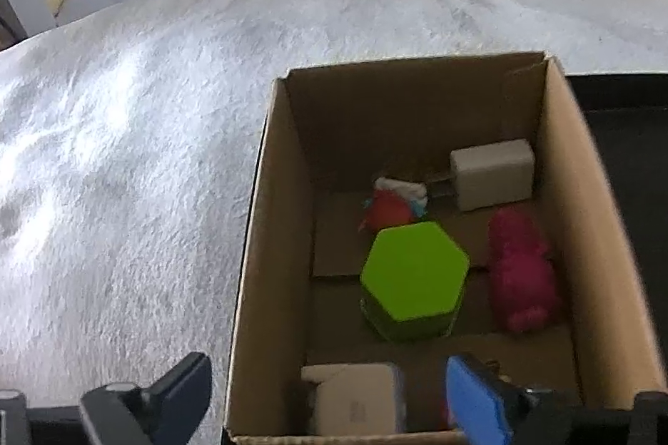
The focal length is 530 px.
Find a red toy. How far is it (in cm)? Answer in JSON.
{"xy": [524, 289], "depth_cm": 24.4}
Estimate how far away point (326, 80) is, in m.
0.280
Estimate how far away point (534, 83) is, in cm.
27.1
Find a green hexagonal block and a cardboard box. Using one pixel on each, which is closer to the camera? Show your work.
Green hexagonal block: at (414, 273), depth ≈ 24.2 cm
Cardboard box: at (338, 125), depth ≈ 30.4 cm
Compare the depths: 24.2 < 30.4
Closer: green hexagonal block
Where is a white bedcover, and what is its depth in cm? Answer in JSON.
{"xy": [37, 225], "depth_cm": 40.0}
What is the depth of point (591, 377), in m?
0.220
